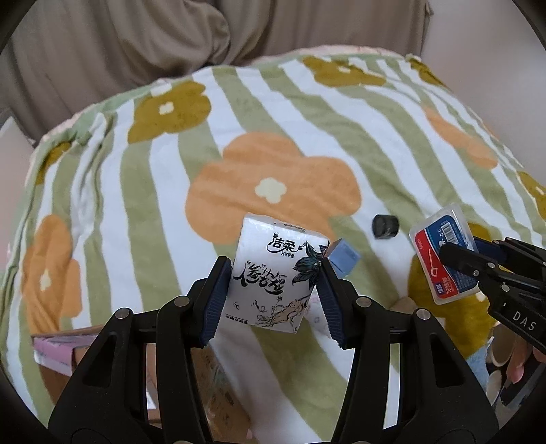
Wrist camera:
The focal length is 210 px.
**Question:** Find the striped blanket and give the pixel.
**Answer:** 136,191

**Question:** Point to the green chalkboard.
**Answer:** This photo doesn't show any green chalkboard.

